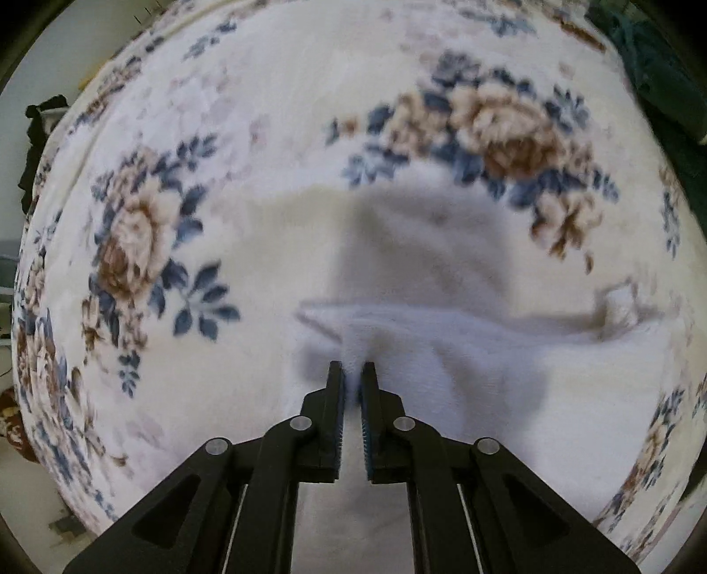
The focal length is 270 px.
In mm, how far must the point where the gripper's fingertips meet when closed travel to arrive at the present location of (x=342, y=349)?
30

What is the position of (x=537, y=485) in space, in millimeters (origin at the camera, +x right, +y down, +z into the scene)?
(46, 47, 44)

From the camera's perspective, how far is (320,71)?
10.1 cm

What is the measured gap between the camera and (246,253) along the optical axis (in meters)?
0.102

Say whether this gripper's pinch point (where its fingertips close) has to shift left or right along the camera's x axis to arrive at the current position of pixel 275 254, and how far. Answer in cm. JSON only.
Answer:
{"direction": "left", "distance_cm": 3.2}

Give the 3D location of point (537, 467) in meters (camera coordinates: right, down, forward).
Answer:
(0.086, 0.078, 0.087)

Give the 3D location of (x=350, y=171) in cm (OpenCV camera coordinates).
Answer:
(-0.1, -5.0, 9.7)

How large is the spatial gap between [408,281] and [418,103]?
84 mm

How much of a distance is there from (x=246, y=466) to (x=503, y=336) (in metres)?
0.098

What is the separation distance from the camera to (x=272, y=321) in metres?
0.107

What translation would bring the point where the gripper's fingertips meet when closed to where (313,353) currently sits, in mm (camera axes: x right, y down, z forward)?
(-17, -15, -22)

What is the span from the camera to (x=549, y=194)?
9.0 centimetres

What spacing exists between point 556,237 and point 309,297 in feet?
0.350

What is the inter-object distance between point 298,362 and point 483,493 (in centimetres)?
8.2

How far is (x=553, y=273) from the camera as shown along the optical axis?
8.9 centimetres

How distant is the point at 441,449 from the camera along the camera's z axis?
0.061 metres

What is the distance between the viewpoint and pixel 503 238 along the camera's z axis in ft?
0.298

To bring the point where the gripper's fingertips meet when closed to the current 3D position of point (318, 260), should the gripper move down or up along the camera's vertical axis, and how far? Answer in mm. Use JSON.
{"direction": "up", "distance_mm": 51}

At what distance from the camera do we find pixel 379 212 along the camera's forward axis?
97mm

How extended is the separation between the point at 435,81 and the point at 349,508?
0.208 metres

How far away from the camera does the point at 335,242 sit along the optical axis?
0.100 meters

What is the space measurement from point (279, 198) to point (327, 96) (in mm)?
59
